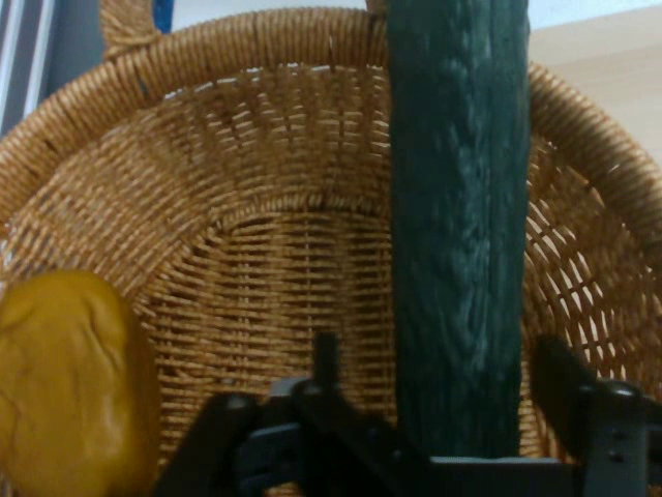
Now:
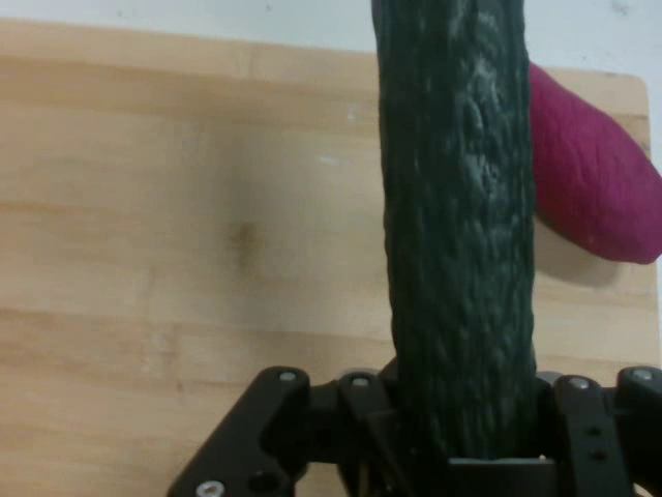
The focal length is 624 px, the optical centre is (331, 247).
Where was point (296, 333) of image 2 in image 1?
out of view
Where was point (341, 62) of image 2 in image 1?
out of view
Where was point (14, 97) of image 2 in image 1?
[630, 95]
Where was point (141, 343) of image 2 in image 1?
out of view
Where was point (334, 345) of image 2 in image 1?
out of view
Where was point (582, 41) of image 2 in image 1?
out of view
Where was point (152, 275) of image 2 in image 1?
out of view
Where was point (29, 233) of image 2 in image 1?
out of view
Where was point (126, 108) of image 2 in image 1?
out of view
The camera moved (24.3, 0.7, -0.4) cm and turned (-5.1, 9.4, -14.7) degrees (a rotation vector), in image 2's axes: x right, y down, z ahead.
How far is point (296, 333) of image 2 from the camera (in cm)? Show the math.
In image 1: out of view, so can't triangulate
Estimated depth ≈ 27.0 cm
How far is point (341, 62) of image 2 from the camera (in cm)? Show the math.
In image 1: out of view, so can't triangulate
Estimated depth ≈ 30.2 cm
